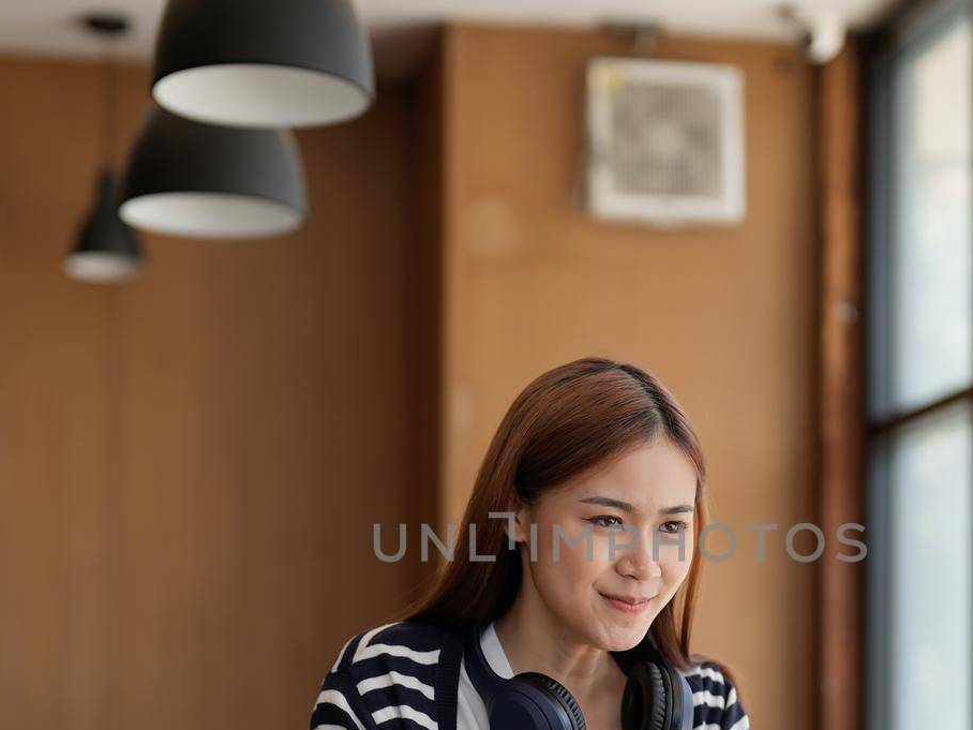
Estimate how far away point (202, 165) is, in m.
3.182
